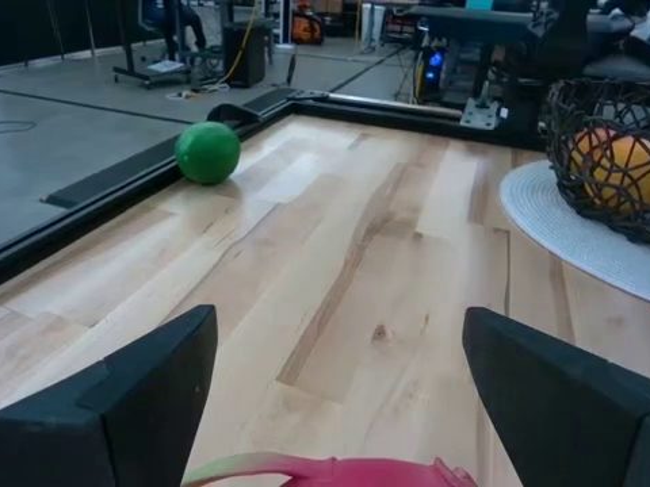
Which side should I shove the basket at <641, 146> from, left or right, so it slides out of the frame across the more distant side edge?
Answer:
right
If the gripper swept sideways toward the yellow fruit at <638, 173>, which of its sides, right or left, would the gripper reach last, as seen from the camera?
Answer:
right
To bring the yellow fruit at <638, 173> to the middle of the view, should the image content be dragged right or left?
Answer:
left
